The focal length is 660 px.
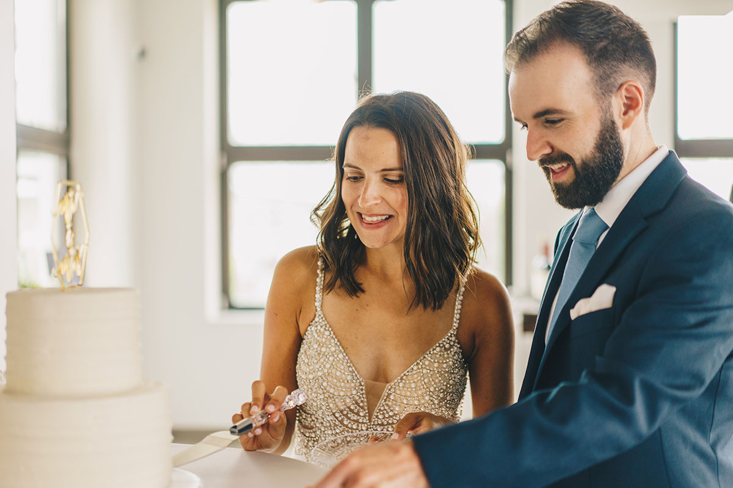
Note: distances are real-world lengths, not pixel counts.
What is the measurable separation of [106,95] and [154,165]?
560 millimetres

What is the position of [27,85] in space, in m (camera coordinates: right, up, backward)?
(-1.83, 0.86, -3.55)

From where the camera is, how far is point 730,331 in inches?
36.8

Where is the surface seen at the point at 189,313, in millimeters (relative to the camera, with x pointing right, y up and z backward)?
(-1191, -469, -4418)

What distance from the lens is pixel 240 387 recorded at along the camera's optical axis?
14.4 feet

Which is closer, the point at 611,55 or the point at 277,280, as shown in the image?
the point at 611,55

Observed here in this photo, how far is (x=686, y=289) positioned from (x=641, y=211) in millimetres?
206

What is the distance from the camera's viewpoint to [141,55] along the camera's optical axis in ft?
14.3

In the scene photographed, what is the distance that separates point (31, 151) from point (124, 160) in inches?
28.3

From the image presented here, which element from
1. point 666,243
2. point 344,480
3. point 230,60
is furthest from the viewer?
point 230,60

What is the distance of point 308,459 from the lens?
5.38 feet

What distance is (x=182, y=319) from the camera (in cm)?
442

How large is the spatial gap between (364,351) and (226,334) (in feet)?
8.91

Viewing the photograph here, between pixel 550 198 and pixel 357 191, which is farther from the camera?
pixel 550 198

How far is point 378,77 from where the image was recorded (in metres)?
4.55

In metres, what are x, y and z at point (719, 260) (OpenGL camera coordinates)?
(0.50, -0.02, -0.93)

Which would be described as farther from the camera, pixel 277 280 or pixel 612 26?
pixel 277 280

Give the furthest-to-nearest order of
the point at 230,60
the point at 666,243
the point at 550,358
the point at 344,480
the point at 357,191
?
the point at 230,60 → the point at 357,191 → the point at 550,358 → the point at 666,243 → the point at 344,480

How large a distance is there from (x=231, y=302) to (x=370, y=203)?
3.30 m

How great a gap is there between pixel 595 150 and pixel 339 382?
996mm

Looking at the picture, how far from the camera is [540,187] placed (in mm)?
4188

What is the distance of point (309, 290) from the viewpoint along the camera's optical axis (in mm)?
1919

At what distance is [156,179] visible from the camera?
14.4 ft
